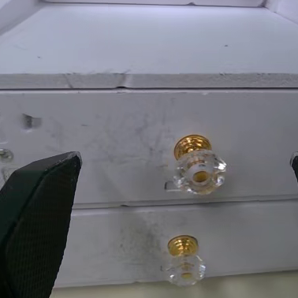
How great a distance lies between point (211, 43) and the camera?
0.125 m

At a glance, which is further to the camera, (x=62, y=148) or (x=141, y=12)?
(x=141, y=12)

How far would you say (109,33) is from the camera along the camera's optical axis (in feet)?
0.442

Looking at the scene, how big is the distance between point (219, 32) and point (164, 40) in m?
0.034

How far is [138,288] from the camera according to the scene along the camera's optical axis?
0.162m

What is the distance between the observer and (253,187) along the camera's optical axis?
12.7cm

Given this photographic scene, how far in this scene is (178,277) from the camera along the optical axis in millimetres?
144

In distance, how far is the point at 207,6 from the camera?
0.196 meters

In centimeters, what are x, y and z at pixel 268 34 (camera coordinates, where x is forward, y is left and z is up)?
(14.3, -5.6, 5.4)

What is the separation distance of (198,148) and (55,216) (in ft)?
0.178

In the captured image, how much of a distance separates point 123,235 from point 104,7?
0.126m

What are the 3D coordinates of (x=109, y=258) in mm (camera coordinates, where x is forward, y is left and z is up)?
(147, 18, -51)

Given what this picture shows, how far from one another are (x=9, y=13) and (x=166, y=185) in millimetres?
117

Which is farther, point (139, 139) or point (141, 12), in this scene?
point (141, 12)

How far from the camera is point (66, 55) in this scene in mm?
114

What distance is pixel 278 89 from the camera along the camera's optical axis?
10.7 centimetres

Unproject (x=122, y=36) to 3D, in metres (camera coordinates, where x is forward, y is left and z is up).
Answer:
(0.130, 0.011, 0.048)

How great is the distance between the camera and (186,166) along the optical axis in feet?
0.359

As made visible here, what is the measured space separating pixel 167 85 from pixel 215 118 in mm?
21
